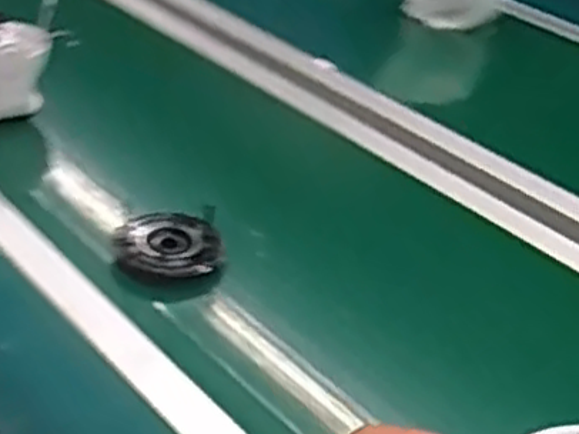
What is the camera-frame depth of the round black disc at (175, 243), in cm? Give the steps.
Opposite edges: (111, 248), (224, 248)
Real span across the view ≈ 10.6 cm
Span in the image = 224 - 111 = 113 px
Focal length ≈ 920 px
Depth = focal length · real span / span in the image = 920 · 10.6 / 113 = 86.3 cm
